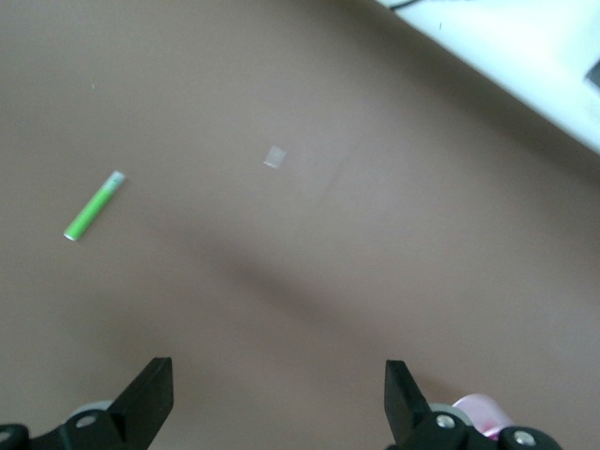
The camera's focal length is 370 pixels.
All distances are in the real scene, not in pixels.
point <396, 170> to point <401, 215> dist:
70 mm.
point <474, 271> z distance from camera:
568 mm.
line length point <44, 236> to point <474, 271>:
687 mm.
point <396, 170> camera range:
563 mm.
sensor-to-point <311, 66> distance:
559 mm.
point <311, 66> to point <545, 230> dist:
442 mm.
